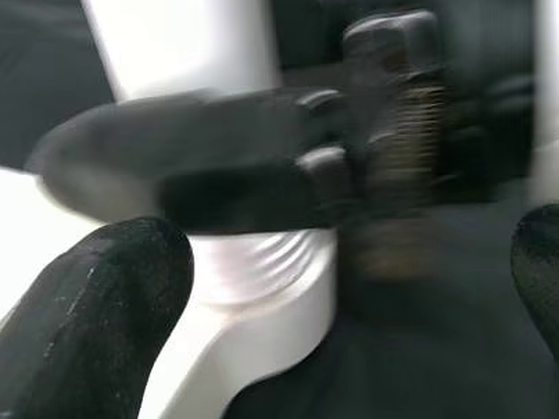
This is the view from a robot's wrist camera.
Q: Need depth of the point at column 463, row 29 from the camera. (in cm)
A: 8.0 centimetres.
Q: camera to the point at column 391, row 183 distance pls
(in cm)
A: 8.2 centimetres.
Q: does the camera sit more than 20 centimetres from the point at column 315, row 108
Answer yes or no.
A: No.
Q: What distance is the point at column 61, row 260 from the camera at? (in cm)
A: 7.8 centimetres.
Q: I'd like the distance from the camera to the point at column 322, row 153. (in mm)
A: 79 millimetres.
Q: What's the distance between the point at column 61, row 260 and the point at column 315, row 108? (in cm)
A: 4.1 centimetres.
